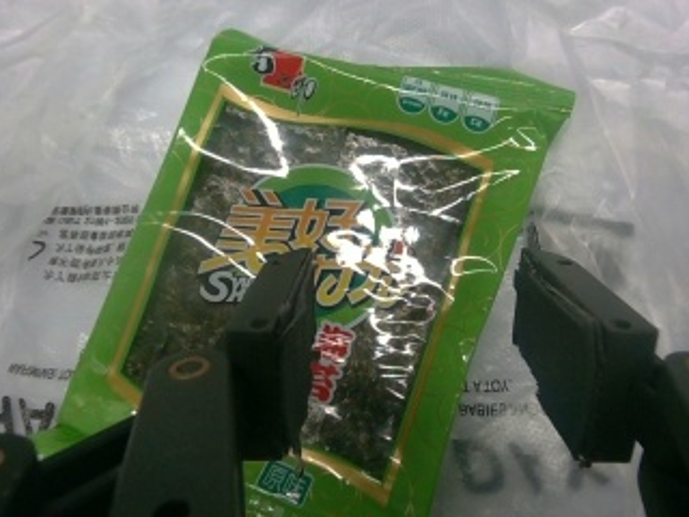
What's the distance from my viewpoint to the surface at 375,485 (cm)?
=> 11.6 cm
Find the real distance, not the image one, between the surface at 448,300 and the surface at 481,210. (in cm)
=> 2.7 cm
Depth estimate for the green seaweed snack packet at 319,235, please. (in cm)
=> 13.4 cm
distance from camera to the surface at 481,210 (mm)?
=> 128 mm
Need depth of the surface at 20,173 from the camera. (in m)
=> 0.165 m
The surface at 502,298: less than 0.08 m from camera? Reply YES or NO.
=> NO
